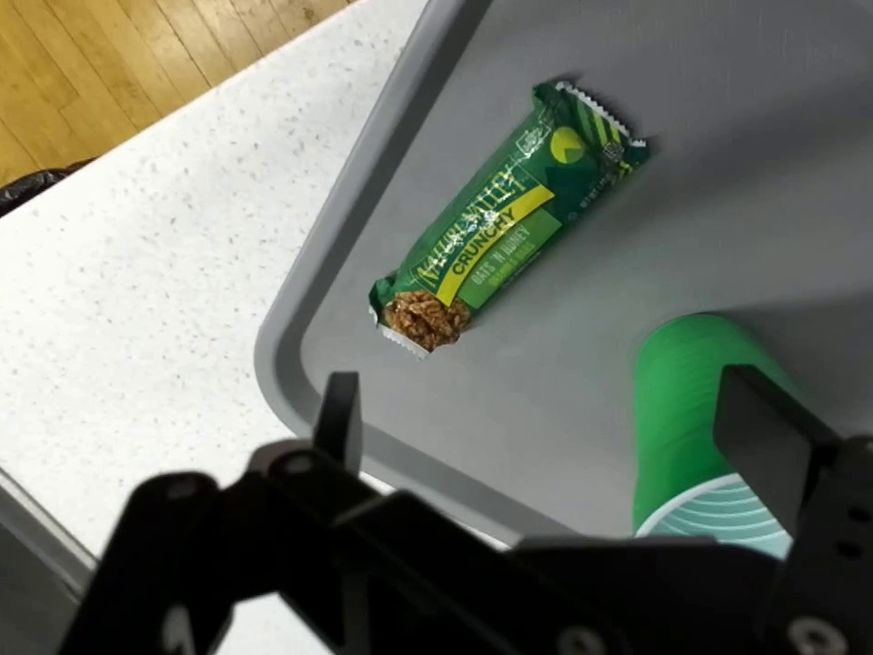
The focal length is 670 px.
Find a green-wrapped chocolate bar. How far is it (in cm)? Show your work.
Position in the image: (567, 156)
Edge pixels: (406, 347), (602, 108)
Apparent span = sqrt((602 - 406)**2 + (347 - 108)**2) = 309 px
True span ~ 12.9 cm
Depth = focal length * true span / apparent span = 670 * 12.9 / 309 = 28.0 cm
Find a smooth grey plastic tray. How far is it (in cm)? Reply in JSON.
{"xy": [797, 221], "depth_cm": 27.4}
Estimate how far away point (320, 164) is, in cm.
29.9
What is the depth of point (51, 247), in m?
0.35
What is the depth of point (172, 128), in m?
0.30
